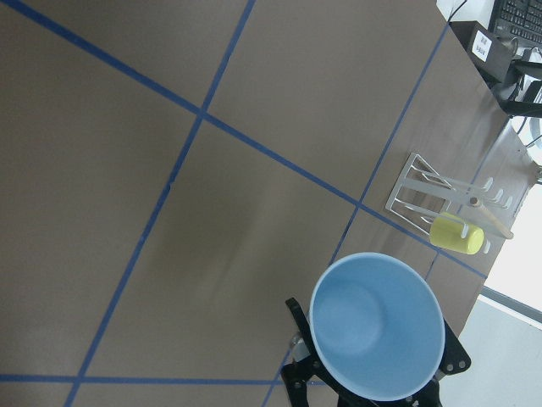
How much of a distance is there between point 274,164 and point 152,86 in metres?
0.227

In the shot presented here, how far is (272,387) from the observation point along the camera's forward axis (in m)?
0.797

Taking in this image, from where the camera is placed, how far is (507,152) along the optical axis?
1119mm

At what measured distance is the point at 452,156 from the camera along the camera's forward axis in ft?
3.110

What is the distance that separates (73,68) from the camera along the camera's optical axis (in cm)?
42.4

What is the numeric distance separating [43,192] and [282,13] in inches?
15.34

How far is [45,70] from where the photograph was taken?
0.409m

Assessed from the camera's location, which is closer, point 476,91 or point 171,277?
point 171,277

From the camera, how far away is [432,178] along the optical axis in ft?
3.025

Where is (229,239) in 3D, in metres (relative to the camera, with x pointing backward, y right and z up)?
(-0.620, -0.067, -0.053)

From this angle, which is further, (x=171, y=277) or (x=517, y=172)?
(x=517, y=172)

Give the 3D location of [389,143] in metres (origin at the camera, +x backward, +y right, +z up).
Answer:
(-0.788, 0.237, 0.124)

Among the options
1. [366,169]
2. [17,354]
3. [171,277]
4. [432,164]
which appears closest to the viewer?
[17,354]

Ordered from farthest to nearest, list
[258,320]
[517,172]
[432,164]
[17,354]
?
[517,172]
[432,164]
[258,320]
[17,354]

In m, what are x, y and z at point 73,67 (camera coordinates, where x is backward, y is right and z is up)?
(-0.424, -0.214, 0.149)

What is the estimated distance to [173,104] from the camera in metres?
0.501

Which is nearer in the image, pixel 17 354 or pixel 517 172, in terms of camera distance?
pixel 17 354

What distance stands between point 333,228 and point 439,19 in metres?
0.453

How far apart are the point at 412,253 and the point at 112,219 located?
732 millimetres

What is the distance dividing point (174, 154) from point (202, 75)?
4.33 inches

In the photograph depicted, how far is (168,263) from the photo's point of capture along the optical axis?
56.8cm

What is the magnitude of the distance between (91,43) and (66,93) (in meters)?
0.061

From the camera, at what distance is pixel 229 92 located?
543 millimetres
